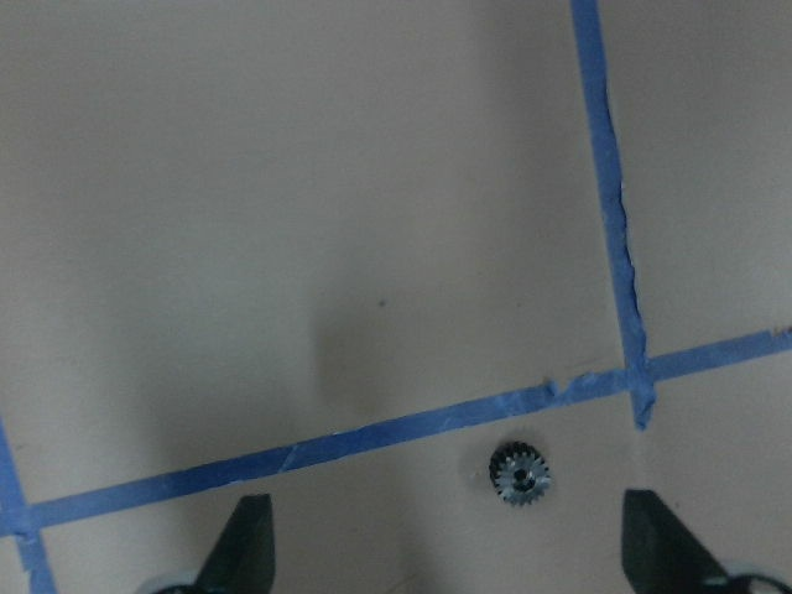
Prompt: What does the small toothed gear at <517, 467> measure across, in centimetres?
Response: approximately 2.1 cm

Prompt: Estimate how far from the lens the small toothed gear at <517, 467> is. Measure in centimetres.
Response: approximately 21.9 cm

